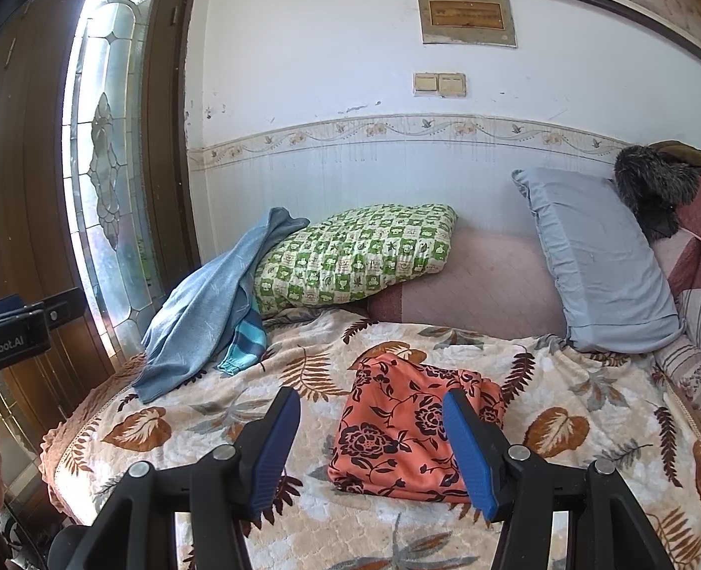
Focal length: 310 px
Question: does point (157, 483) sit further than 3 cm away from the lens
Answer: Yep.

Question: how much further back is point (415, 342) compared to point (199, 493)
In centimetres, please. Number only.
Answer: 63.8

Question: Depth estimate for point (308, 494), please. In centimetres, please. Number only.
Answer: 34.0

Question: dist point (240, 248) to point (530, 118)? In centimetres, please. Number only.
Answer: 98.4

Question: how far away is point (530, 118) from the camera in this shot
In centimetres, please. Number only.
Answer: 77.1

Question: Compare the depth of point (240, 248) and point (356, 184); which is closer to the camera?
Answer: point (240, 248)

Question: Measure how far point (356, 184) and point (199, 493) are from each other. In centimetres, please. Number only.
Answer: 107.0

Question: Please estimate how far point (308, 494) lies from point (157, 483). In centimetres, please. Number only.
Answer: 35.1

